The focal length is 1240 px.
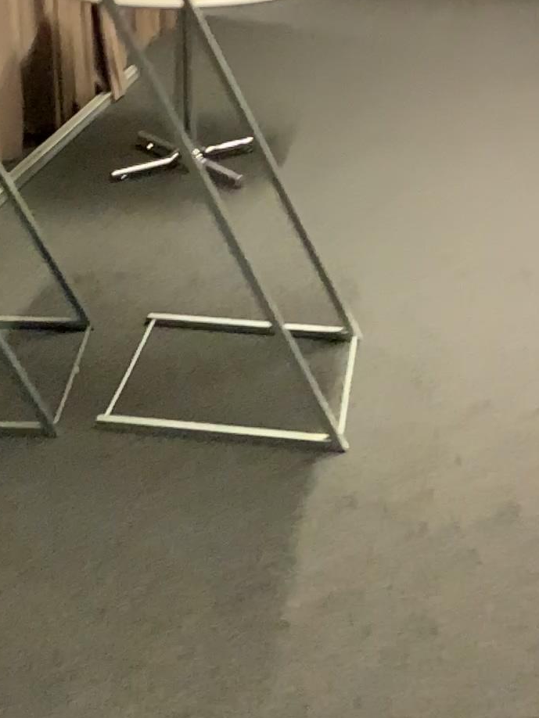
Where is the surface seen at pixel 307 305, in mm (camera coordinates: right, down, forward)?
(109, -154, 3576)

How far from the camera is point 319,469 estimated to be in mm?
2809

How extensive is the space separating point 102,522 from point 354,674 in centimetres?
66

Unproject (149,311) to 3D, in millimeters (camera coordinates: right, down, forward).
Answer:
(-337, -133, 3485)

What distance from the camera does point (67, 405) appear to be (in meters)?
3.02

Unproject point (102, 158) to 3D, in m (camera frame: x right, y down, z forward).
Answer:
(-0.63, -0.76, 4.65)

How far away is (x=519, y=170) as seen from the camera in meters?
4.65

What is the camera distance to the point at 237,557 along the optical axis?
2.51 meters

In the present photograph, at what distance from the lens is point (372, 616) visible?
2.36 m

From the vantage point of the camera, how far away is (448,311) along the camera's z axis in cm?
353

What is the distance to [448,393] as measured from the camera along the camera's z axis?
123 inches

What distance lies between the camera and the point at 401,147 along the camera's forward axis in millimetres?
4859

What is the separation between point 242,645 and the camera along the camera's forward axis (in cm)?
228
